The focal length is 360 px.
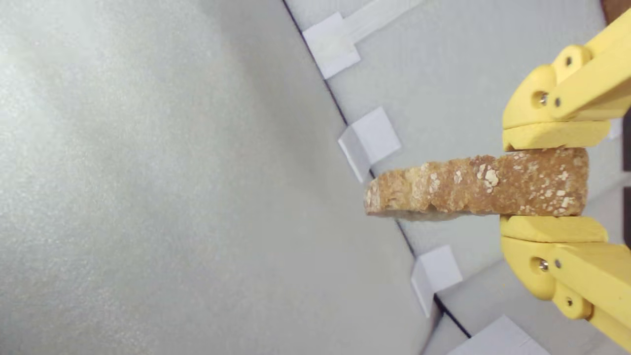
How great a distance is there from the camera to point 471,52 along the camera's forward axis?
578mm

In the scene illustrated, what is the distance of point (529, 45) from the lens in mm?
586

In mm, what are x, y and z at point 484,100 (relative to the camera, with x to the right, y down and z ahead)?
(294, -139, 600)

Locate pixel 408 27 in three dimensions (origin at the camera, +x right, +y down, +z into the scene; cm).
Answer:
(15.8, -23.9, 55.5)

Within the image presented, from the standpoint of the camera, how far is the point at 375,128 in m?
0.594

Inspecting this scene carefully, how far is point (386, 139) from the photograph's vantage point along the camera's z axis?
59.8 cm

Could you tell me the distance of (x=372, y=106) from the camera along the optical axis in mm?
581

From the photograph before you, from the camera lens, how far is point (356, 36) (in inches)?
21.57

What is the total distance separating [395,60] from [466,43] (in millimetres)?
117

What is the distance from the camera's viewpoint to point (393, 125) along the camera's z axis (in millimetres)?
588

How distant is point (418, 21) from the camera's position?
556 millimetres

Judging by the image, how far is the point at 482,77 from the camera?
0.590 metres

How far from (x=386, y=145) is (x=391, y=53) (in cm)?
14.0

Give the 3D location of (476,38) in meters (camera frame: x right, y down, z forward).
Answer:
(0.269, -0.230, 0.574)

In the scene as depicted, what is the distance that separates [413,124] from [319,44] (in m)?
0.197
